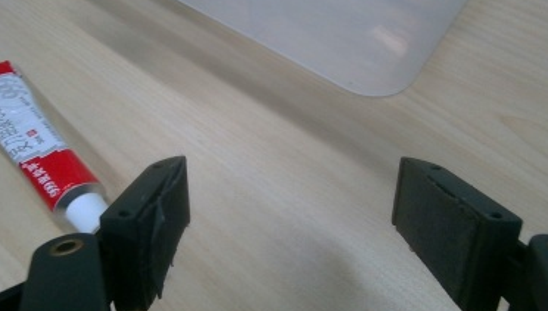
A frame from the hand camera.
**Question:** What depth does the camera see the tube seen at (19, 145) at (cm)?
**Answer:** approximately 13 cm

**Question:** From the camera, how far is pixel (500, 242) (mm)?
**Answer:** approximately 68 mm

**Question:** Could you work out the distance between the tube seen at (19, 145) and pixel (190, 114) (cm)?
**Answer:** approximately 8 cm

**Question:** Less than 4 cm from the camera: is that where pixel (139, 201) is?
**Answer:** no

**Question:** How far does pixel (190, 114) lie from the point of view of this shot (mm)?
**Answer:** approximately 166 mm

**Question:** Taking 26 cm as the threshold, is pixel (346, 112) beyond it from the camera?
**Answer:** no

